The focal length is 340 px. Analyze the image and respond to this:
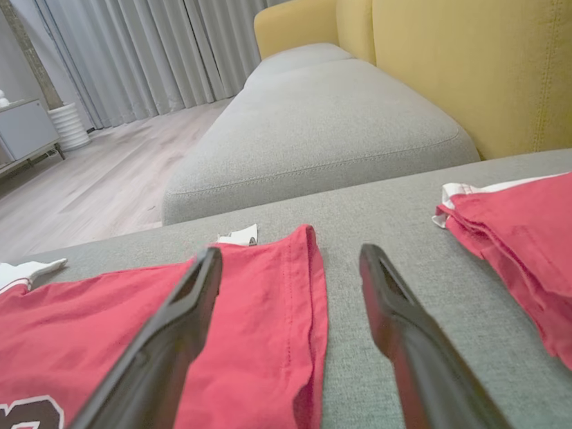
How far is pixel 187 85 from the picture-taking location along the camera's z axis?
3534 mm

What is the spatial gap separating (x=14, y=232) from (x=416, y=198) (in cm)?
188.7

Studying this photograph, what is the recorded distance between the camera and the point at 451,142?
0.543 meters

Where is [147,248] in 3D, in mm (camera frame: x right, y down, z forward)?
(-140, 35, 343)

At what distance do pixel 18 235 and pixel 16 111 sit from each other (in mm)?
1365

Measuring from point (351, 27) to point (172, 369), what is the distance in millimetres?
1986

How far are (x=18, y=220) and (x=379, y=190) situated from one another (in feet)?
6.630

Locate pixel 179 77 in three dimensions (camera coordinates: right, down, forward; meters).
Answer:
(-1.079, -1.390, 3.498)

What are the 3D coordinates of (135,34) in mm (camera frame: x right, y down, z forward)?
(-1449, -1740, 3323)

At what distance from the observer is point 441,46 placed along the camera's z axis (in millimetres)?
696

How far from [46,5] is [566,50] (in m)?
4.222

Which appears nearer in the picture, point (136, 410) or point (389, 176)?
point (136, 410)

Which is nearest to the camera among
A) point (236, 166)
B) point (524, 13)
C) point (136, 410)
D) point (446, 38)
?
point (136, 410)

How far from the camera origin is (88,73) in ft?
11.447

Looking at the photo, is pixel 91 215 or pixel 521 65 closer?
pixel 521 65

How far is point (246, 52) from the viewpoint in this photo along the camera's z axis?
338.2 centimetres

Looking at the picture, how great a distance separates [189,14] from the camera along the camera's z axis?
323.5 centimetres

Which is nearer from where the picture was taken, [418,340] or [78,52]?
[418,340]

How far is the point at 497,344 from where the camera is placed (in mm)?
165

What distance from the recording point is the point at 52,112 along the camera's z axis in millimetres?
2845

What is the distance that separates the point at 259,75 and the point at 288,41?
1068 millimetres

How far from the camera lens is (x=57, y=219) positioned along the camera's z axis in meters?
1.590

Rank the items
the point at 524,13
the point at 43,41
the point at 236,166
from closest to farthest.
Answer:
the point at 524,13, the point at 236,166, the point at 43,41
